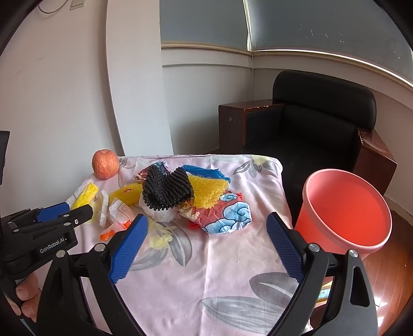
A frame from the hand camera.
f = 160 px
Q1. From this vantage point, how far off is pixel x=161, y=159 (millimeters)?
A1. About 421 mm.

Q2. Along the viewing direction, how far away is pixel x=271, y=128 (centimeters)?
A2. About 93 cm.

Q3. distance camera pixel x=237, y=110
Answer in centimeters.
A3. About 73 cm.

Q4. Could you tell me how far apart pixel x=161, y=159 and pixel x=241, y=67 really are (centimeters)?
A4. About 128 cm.

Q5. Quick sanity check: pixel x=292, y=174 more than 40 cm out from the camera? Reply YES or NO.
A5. YES.

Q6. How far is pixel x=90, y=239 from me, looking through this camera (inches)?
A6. About 8 in.

